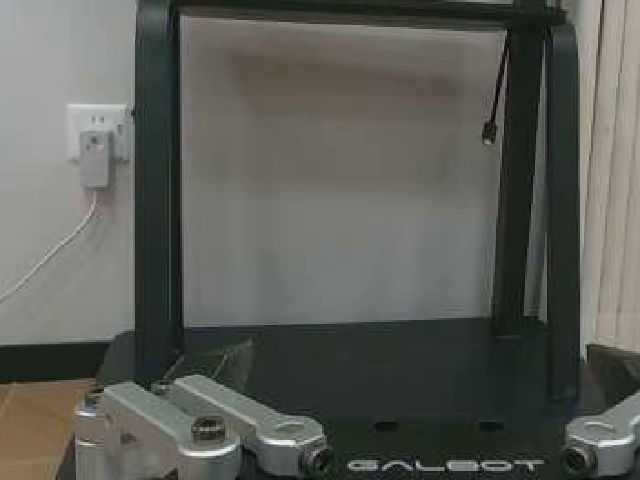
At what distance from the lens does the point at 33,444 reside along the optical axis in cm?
100.5

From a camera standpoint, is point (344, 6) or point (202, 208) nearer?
point (344, 6)

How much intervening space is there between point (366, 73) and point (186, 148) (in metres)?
0.307

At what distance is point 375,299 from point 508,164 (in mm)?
337

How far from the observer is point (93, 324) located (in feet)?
3.850

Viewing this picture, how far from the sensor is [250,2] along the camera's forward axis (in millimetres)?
800

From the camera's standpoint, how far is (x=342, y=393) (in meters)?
0.953

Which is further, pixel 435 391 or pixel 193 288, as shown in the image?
pixel 193 288

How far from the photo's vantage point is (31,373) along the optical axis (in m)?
1.172

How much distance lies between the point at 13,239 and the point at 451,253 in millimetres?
701

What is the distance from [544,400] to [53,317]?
751 mm

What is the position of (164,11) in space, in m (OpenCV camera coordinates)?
(-0.183, -0.271, 0.846)

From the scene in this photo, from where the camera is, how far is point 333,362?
1.047m

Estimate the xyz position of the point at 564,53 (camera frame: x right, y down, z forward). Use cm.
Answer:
(31.9, -24.4, 89.3)

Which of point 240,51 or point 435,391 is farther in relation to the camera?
point 240,51

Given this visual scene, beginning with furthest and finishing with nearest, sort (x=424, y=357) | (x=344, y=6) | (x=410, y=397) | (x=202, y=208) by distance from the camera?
(x=202, y=208) → (x=424, y=357) → (x=410, y=397) → (x=344, y=6)

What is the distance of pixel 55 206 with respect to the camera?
3.665 feet

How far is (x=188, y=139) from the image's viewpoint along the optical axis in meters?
1.124

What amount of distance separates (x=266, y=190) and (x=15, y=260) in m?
0.393

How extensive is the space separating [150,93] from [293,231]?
1.326 ft

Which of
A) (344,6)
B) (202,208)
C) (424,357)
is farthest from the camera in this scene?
(202,208)

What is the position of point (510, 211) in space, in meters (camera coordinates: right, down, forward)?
(0.294, -0.043, 1.080)

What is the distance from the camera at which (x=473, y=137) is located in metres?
1.186
